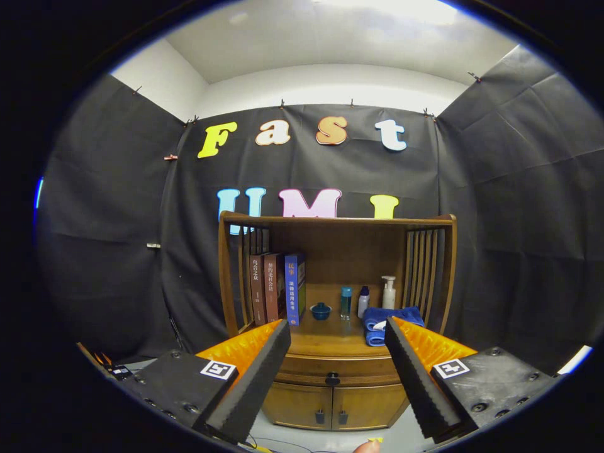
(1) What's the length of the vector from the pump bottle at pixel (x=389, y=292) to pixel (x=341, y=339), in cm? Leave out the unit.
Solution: 24.5
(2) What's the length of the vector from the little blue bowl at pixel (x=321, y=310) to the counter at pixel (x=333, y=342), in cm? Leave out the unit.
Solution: 16.0
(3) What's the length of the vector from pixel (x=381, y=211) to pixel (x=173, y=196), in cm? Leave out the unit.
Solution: 137.8
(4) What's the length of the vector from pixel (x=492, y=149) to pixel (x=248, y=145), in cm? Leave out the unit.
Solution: 142.6
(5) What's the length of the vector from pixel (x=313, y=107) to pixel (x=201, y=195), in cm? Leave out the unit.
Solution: 103.4
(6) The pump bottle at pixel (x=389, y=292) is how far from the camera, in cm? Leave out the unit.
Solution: 60.6
